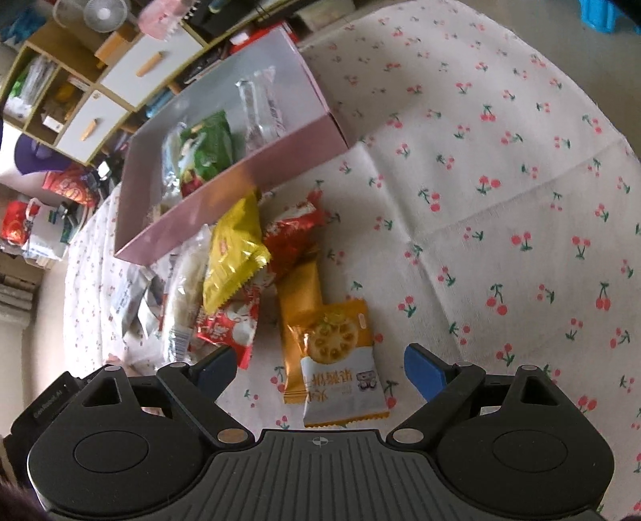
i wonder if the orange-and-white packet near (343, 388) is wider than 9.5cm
Nope
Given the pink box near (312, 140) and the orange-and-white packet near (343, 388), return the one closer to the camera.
The orange-and-white packet
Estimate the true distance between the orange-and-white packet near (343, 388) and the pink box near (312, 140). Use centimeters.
Approximately 16.5cm
